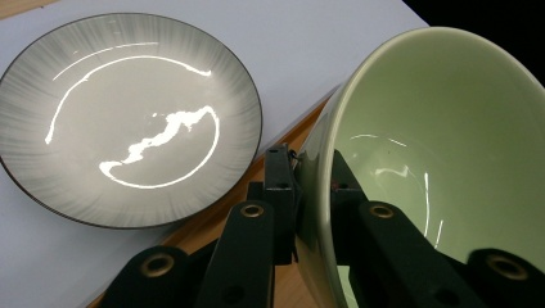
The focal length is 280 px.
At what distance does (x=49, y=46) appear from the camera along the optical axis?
0.208m

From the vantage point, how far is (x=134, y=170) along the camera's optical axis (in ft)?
0.692

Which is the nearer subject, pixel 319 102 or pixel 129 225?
pixel 129 225

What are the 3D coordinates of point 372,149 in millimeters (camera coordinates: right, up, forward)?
(60, 3, 168)

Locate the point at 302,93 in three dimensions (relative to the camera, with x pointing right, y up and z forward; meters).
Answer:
(0.031, 0.064, 0.290)

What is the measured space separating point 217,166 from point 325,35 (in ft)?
0.714

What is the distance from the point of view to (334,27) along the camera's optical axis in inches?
13.63

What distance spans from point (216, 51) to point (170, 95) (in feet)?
0.187

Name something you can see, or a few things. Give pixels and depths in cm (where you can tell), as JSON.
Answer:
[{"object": "bowl", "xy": [444, 167]}, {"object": "shallow grey plate", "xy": [129, 118], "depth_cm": 22.4}]

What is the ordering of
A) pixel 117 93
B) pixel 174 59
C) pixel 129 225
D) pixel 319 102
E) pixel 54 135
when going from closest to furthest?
pixel 129 225
pixel 54 135
pixel 117 93
pixel 174 59
pixel 319 102

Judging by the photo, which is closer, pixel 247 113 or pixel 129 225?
pixel 129 225

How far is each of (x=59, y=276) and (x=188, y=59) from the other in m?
0.190

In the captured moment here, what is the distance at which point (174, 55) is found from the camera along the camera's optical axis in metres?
0.249

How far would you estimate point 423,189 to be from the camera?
6.75 inches

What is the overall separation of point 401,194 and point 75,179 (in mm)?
220

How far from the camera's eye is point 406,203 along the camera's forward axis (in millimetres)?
170

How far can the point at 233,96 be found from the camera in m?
0.248

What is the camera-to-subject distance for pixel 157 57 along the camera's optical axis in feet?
0.806
